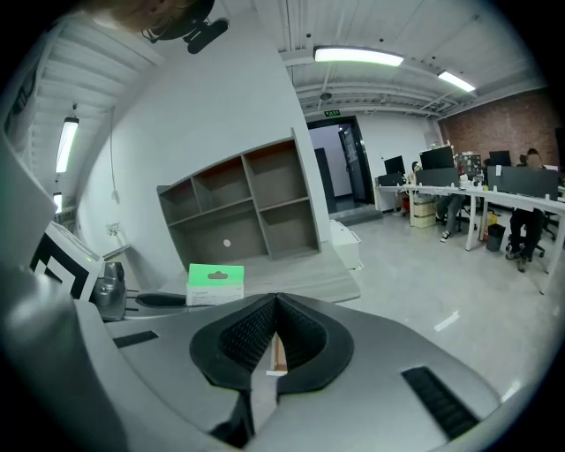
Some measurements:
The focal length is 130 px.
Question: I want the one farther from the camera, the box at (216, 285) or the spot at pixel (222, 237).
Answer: the spot at pixel (222, 237)

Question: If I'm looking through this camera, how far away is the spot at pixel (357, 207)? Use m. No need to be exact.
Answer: 3.16m

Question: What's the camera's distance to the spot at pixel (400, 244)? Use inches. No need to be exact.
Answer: 62in

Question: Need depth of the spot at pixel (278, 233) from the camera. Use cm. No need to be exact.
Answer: 75cm

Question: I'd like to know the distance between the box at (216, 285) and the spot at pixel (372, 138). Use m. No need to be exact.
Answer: 3.99m

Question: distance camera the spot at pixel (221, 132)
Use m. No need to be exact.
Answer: 0.64m

